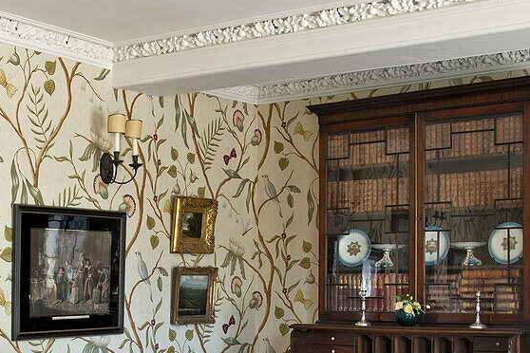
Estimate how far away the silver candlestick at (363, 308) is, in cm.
612.9
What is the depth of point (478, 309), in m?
5.63
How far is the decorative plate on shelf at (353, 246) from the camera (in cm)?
619.1
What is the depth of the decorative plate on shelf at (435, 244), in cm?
584.8
